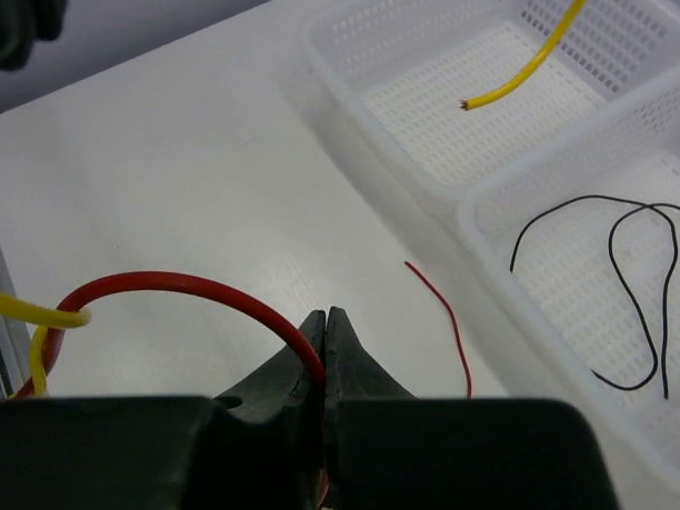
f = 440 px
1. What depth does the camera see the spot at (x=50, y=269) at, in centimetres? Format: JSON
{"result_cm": 44.6}
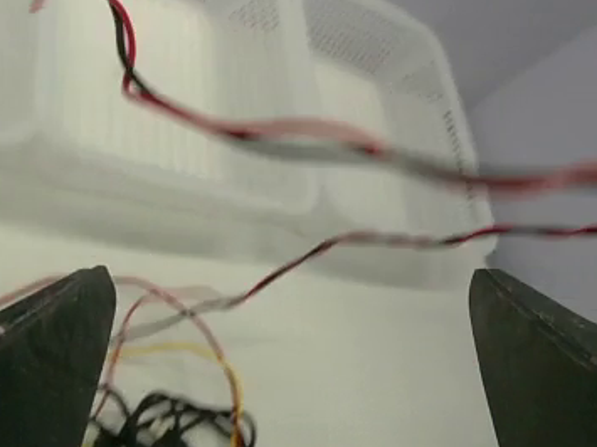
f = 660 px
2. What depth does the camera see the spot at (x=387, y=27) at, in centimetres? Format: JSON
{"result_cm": 86.8}
